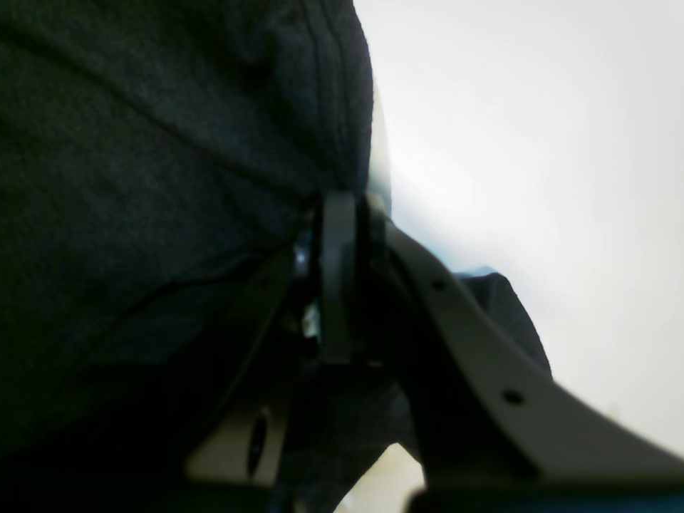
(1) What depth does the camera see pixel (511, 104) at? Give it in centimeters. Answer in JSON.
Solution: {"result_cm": 15.1}
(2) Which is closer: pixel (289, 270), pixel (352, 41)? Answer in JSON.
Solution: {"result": "pixel (289, 270)"}
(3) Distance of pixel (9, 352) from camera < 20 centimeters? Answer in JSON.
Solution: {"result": true}
